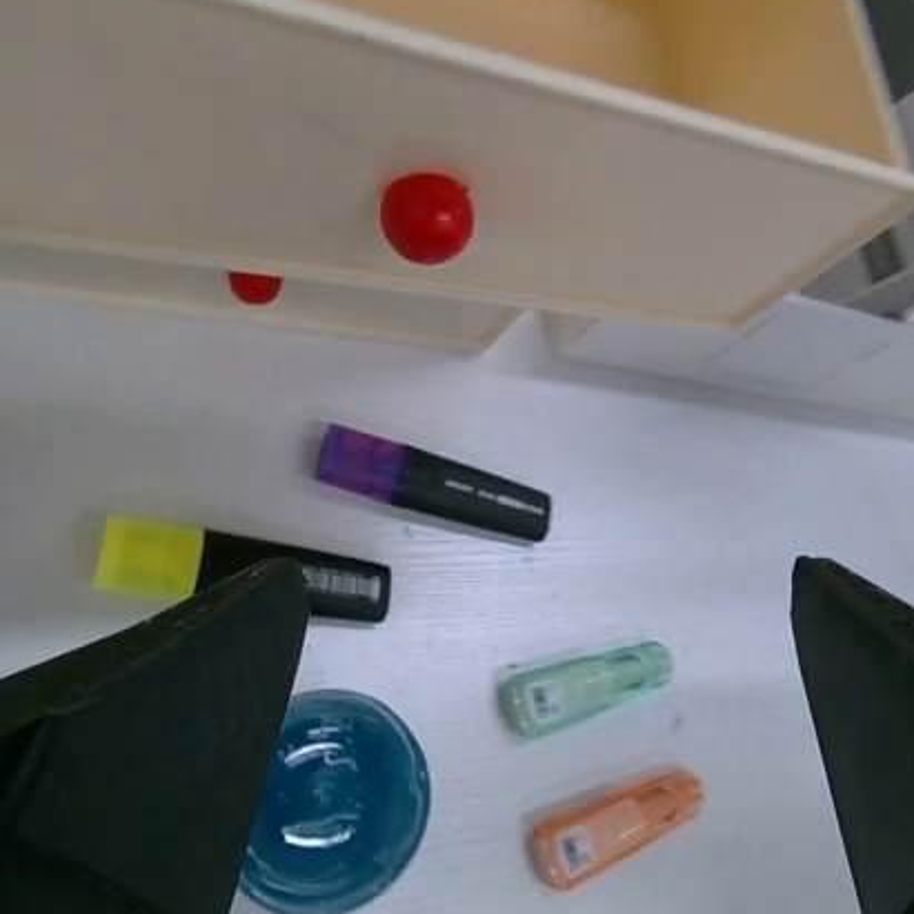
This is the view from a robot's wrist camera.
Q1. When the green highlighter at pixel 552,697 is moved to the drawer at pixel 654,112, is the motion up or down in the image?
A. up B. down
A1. A

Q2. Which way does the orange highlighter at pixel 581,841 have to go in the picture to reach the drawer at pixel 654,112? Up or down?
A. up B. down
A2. A

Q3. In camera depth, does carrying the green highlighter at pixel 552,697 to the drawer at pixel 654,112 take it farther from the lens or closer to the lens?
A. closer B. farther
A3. A

